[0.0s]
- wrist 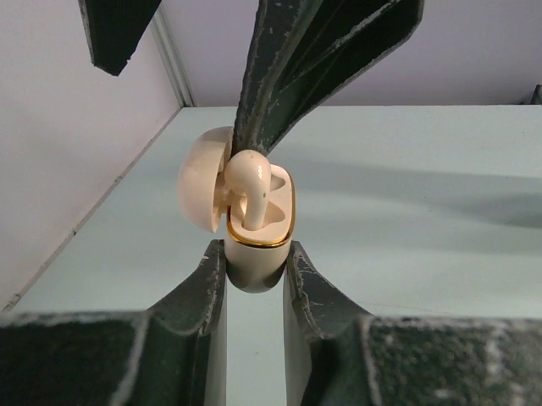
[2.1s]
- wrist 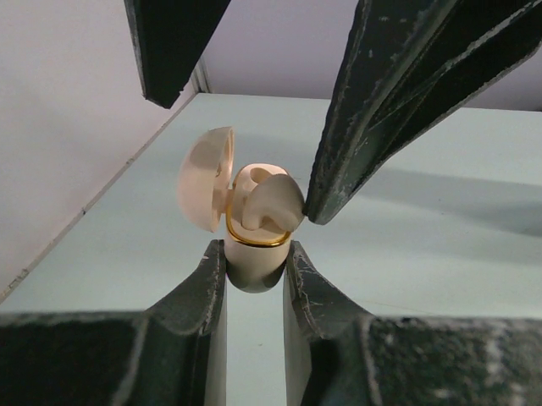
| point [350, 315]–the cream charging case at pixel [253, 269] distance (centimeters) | 4 |
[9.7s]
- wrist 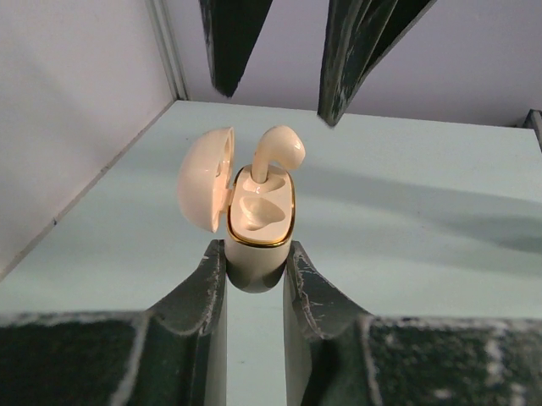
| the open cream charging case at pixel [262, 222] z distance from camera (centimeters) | 12 |
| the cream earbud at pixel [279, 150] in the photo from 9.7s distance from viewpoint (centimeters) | 12 |
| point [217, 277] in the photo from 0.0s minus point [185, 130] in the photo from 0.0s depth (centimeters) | -66 |
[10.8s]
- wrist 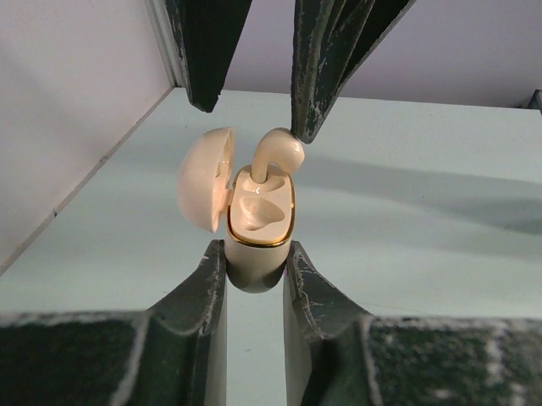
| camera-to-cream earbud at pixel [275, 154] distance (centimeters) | 13 |
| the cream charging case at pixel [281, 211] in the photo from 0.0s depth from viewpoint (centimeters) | 12 |
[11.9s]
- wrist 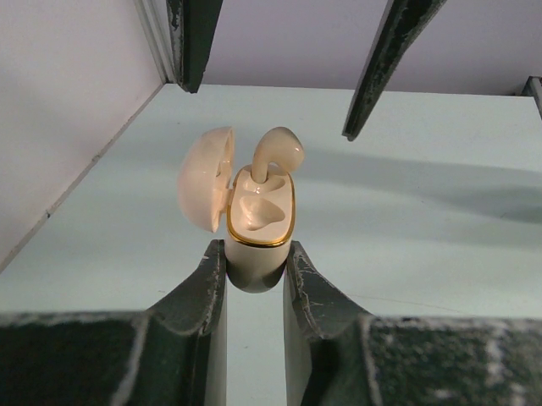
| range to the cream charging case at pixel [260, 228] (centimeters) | 12 |
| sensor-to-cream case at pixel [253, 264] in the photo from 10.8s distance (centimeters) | 12 |
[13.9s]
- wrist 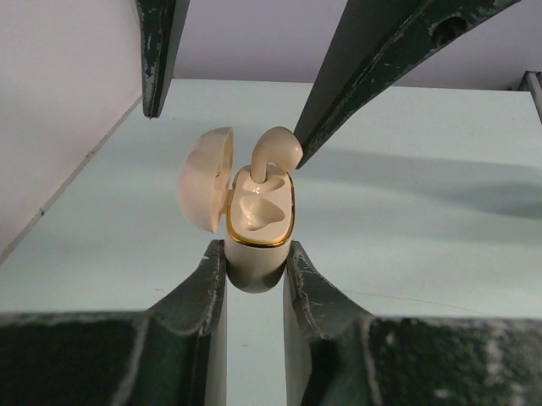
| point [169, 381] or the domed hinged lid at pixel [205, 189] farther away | domed hinged lid at pixel [205, 189] |
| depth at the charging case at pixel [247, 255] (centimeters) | 11 |
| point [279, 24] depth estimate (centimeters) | 69 |
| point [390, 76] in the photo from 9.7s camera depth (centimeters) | 70 |
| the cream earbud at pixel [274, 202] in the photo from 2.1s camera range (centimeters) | 11 |
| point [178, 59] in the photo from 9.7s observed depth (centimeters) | 81 |
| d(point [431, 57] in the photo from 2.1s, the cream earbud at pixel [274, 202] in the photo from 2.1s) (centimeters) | 6 |
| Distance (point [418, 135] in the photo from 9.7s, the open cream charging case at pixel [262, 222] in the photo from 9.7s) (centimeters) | 60 |
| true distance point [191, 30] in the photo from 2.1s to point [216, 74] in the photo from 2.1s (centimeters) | 76 |
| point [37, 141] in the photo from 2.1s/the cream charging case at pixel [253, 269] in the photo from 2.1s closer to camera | cream charging case at pixel [253, 269] in the photo from 2.1s |
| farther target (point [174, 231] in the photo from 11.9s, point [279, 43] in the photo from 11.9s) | point [279, 43] in the photo from 11.9s |
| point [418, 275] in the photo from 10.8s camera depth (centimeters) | 42 |
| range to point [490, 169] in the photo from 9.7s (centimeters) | 57 |
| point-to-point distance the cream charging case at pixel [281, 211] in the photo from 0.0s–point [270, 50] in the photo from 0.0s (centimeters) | 5 |
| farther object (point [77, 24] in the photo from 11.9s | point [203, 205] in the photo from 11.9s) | point [77, 24] in the photo from 11.9s |
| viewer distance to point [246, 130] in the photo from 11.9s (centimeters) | 64 |
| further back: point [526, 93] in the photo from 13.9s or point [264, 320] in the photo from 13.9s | point [526, 93] in the photo from 13.9s |
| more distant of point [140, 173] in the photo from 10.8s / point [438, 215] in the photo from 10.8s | point [140, 173] in the photo from 10.8s |
